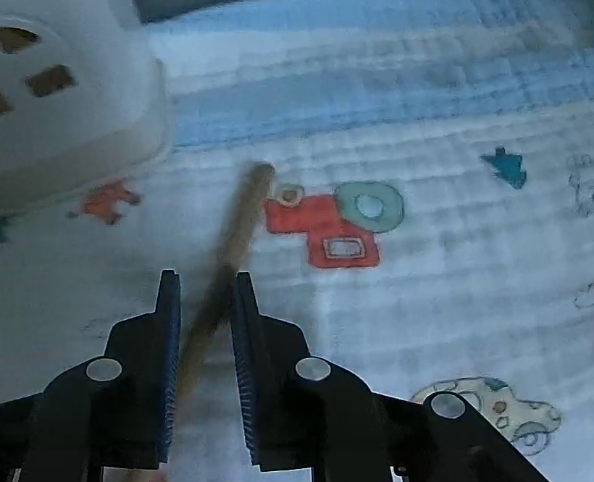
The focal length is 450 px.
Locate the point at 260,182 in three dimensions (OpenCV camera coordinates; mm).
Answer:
(-12, -20, 150)

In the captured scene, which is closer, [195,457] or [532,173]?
[195,457]

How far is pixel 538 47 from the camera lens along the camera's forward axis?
6.85 inches

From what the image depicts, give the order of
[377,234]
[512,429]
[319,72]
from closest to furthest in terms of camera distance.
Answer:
[512,429] → [377,234] → [319,72]

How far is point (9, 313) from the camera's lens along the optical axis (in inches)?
5.13

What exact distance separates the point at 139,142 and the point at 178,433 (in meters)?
0.098

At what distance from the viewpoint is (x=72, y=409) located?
0.065 meters

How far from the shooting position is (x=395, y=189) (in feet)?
0.478

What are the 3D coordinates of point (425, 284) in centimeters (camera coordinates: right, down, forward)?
(3.9, 1.4, 13.1)

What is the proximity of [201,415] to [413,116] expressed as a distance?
12.5 centimetres

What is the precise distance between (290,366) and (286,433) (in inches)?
0.61

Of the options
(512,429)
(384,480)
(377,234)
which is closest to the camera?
(384,480)

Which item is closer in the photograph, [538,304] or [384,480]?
[384,480]

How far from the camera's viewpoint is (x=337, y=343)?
0.124 m

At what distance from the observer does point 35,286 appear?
13.5cm

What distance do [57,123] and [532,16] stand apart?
0.222 meters

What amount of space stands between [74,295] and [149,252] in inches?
1.16

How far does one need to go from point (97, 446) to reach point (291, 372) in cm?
3.8

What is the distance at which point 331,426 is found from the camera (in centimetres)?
7.2

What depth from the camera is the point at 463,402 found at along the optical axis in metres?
0.079

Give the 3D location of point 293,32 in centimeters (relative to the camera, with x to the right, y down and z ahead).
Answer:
(0.1, -9.0, 18.1)

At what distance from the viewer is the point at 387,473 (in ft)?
0.207
